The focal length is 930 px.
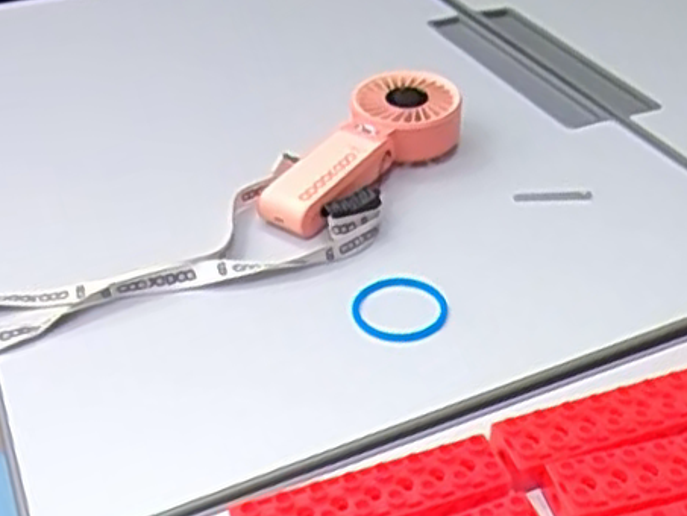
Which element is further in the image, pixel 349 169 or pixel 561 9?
pixel 561 9

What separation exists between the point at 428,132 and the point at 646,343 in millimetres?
230

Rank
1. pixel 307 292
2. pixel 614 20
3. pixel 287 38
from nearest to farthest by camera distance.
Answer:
pixel 307 292 → pixel 287 38 → pixel 614 20

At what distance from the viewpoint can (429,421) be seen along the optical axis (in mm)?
480

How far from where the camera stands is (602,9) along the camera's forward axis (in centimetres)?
125.5

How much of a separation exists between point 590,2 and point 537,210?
704mm

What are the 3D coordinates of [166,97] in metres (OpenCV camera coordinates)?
(-0.225, -0.203, 1.191)

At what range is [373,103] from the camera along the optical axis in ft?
2.224

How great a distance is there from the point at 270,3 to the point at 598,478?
0.801m

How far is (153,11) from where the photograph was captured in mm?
1044

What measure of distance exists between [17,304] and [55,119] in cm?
64.5

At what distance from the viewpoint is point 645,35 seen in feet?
4.236

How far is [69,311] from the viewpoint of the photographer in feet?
1.859

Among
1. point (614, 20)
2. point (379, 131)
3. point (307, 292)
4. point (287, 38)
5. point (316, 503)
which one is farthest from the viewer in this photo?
point (614, 20)

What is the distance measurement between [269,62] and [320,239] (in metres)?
0.623

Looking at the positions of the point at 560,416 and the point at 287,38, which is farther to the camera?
the point at 287,38

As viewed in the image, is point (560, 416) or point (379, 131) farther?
point (379, 131)

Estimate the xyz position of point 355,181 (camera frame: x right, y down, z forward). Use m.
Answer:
(0.008, -0.052, 0.629)

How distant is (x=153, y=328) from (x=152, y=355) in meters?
0.018

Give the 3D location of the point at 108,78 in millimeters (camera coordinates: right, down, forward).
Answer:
(-280, -214, 1120)

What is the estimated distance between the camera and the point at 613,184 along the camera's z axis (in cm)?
64.2

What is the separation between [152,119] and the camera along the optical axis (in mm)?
1215

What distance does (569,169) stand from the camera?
650mm
